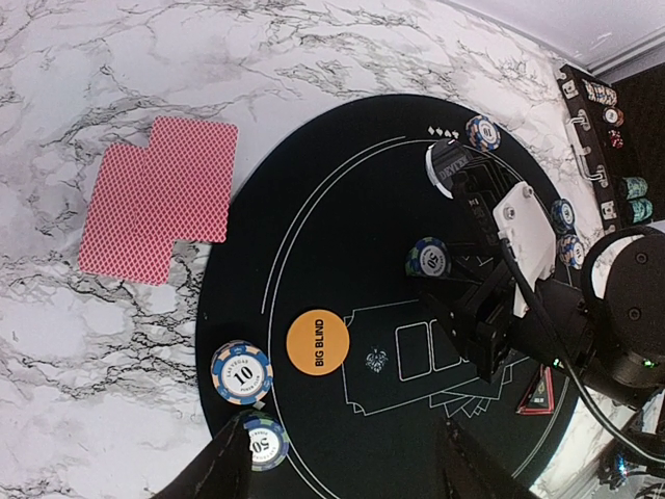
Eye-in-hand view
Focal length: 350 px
(1) Estimate depth: the spot at pixel (482,165).
Solution: Close to 17.6cm.
(2) What depth would a depth sensor at the camera report for the spot at pixel (323,343)?
Solution: Depth: 25.4cm.
(3) From where the camera sits, does the spot at pixel (473,205) lie nearer than the spot at pixel (380,169)?
Solution: yep
(4) Measure the spot at pixel (473,205) to the spot at pixel (482,165), straight line.
Solution: roughly 2.2cm
